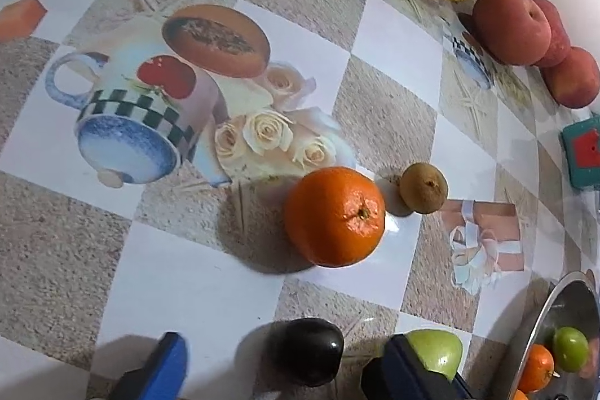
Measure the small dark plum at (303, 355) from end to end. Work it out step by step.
Real size ≈ 2.7 cm
Endpoints: (298, 384), (311, 317)
Apparent size = √((311 - 298)² + (384 - 317)²) = 68 px
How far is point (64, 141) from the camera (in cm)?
11.3
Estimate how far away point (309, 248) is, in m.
0.129
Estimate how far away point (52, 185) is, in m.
0.111
